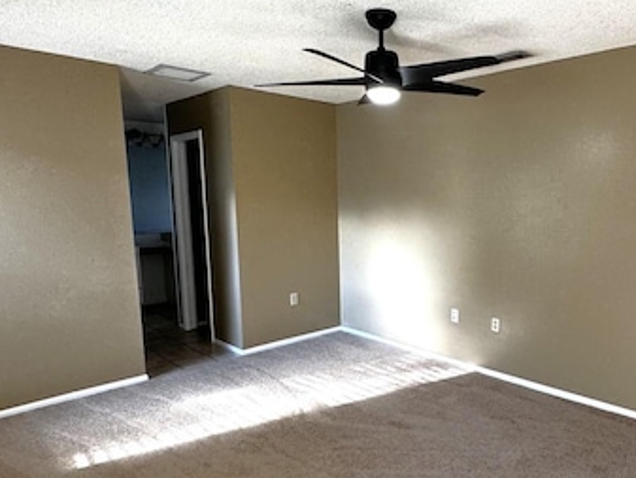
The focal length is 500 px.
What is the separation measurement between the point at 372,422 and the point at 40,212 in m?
2.60

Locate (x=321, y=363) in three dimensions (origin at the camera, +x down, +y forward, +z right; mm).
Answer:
(1107, 4361, 69)

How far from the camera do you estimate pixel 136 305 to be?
4.11 meters

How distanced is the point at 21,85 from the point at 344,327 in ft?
10.9

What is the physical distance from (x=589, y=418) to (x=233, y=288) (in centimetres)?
322

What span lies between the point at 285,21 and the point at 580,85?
6.22 feet

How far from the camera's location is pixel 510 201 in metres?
3.55

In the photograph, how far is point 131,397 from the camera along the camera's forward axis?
3.86 metres

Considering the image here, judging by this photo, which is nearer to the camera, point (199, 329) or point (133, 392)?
point (133, 392)

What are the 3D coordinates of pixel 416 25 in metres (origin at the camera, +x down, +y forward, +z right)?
(-1.15, 2.73, 0.56)

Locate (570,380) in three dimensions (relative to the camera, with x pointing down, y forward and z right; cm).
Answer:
(102, 321, 181)

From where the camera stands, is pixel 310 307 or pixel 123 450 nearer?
pixel 123 450

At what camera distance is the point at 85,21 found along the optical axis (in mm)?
3068

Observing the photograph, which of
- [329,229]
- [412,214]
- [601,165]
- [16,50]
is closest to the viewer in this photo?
[601,165]

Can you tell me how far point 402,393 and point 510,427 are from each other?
0.87 m

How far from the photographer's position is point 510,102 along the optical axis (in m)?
3.50

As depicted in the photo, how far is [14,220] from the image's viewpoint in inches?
144

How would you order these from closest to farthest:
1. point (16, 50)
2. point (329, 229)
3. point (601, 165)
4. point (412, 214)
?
point (601, 165), point (16, 50), point (412, 214), point (329, 229)

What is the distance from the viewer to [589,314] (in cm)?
308

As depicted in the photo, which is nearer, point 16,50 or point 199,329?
point 16,50

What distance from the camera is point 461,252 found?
396 centimetres

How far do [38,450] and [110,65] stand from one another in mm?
2564

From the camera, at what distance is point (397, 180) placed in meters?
4.50
